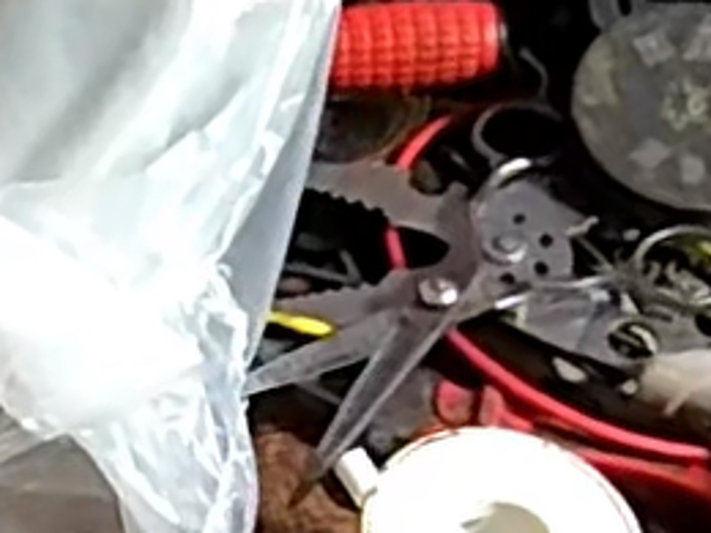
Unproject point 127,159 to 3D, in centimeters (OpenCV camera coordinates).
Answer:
(-4.2, -2.0, 30.4)

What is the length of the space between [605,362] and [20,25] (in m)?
0.154

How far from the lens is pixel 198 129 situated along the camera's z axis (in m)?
0.305

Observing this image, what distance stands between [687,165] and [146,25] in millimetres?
146

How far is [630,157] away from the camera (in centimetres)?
39.7

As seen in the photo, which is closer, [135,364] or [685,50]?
[135,364]

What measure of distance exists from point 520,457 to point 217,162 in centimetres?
8.2

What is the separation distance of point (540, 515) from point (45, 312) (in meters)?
0.101

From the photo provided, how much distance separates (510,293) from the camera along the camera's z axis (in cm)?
38.5

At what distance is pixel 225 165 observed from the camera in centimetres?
30.8

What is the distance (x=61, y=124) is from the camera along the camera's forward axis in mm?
311

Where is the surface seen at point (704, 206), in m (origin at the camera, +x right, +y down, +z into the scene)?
(0.079, -0.014, 0.391)

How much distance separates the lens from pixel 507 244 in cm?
39.5

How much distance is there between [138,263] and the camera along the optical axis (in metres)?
0.302

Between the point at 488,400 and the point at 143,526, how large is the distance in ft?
0.291

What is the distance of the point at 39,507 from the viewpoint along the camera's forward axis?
346mm

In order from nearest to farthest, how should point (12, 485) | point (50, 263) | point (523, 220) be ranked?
1. point (50, 263)
2. point (12, 485)
3. point (523, 220)

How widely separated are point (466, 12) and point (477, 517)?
165mm

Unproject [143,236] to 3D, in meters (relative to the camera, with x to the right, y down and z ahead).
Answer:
(-0.039, -0.006, 0.301)

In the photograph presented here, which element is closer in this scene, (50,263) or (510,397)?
(50,263)

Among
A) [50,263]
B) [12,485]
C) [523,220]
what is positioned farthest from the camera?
[523,220]

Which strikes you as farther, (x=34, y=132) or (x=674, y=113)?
(x=674, y=113)

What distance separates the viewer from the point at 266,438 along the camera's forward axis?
375 millimetres
